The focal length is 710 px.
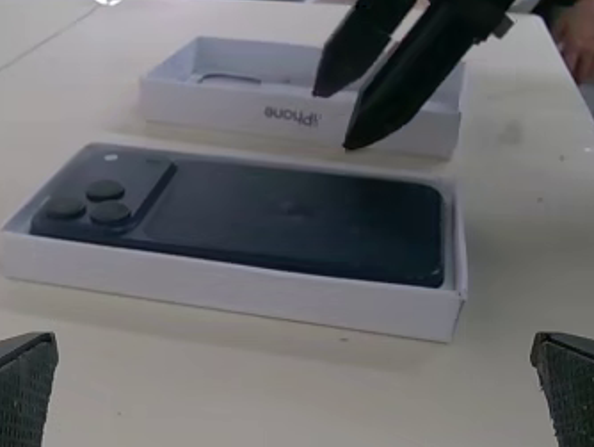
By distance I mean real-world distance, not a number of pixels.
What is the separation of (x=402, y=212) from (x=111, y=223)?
112 mm

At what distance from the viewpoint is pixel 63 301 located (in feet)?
0.822

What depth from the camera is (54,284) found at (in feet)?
0.849

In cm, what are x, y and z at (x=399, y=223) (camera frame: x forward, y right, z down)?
(27.1, 3.9, 0.1)

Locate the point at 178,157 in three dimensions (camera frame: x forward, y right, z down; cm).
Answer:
(31.4, -5.3, -2.9)

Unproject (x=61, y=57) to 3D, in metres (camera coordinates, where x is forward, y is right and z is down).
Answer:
(0.513, -0.173, -0.121)

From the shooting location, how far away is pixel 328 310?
0.242 metres

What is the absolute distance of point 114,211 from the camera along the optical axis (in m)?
0.258

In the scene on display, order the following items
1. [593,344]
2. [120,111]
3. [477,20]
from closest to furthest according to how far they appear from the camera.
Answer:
[593,344], [477,20], [120,111]

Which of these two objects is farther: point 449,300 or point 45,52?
point 45,52

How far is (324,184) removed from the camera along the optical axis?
11.68 inches

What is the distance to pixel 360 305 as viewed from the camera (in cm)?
23.8

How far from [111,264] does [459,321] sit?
0.127 metres

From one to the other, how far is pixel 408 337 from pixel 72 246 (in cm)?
12.3

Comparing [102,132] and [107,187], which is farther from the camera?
[102,132]

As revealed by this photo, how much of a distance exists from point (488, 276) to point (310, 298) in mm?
82

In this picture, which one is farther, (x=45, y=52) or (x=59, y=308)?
(x=45, y=52)

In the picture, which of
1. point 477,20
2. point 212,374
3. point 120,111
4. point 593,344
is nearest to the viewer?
point 593,344

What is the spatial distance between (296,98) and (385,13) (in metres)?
0.070

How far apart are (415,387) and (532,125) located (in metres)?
0.261

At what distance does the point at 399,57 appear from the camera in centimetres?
31.7

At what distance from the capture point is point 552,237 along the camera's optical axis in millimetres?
313

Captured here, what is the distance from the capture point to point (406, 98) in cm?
32.4
